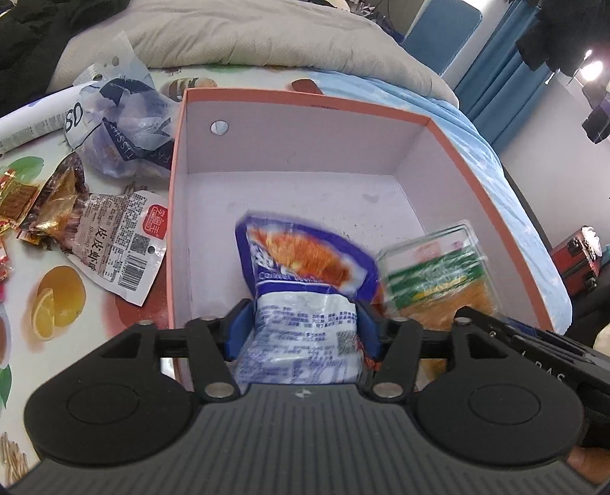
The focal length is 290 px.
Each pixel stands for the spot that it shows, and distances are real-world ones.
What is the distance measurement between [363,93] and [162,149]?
17.01 inches

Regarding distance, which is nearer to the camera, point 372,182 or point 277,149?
point 277,149

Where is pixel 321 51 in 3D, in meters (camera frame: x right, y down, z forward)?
(0.035, -0.389, 0.497)

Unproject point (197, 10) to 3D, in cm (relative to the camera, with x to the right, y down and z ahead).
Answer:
(-22.7, -48.8, 42.9)

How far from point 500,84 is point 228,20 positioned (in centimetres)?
192.1

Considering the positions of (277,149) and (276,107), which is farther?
(277,149)

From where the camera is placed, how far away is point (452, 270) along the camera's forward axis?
191 millimetres

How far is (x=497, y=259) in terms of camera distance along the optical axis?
24.7 cm

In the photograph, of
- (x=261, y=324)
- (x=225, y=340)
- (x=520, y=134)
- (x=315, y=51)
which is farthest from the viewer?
(x=520, y=134)

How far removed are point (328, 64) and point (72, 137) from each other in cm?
49.4

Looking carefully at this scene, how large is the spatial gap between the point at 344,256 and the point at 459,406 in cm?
12.5

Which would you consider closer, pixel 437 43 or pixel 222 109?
pixel 222 109

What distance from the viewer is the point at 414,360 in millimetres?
72

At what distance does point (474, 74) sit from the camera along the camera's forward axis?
1577 mm

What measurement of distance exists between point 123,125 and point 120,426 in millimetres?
296

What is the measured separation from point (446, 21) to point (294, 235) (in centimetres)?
161.3

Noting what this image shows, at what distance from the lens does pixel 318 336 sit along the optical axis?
125mm

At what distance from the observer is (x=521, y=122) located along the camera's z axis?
4.680 ft

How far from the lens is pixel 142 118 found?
0.252m

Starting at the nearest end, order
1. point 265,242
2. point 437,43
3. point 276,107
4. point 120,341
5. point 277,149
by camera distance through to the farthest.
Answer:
point 120,341 → point 265,242 → point 276,107 → point 277,149 → point 437,43

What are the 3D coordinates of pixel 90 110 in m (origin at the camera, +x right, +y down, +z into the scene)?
(-0.238, -0.143, 0.227)

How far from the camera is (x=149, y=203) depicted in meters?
0.254

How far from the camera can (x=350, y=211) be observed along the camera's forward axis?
345 millimetres
